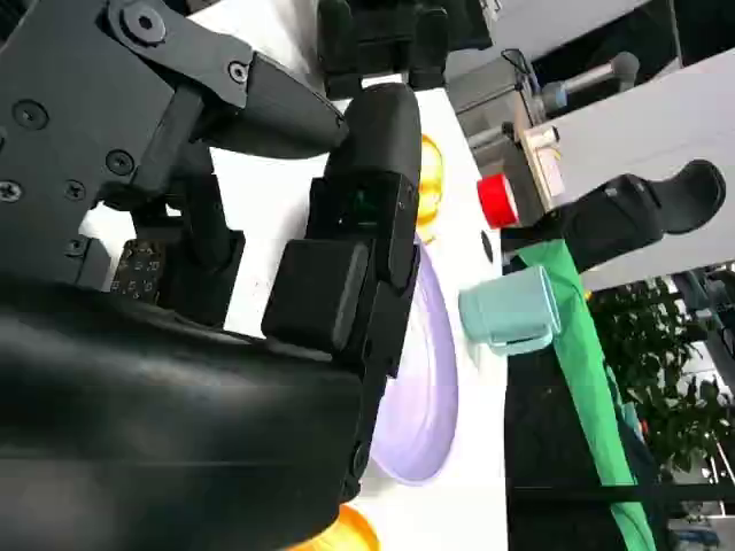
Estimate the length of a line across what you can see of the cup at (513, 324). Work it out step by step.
Physical size ≈ 8.6 cm
Edges: (498, 279), (523, 353)
Apparent size = √((523 − 498)² + (353 − 279)²) = 78 px
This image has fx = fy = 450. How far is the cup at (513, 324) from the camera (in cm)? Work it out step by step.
Distance = focal length × physical size ÷ apparent size = 450 × 8.6 ÷ 78 = 49.6 cm
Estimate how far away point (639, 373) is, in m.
3.752
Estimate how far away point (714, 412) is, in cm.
355.7
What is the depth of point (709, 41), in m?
2.268
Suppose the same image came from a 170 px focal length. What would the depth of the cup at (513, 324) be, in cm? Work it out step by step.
Distance = focal length × physical size ÷ apparent size = 170 × 8.6 ÷ 78 = 18.7 cm
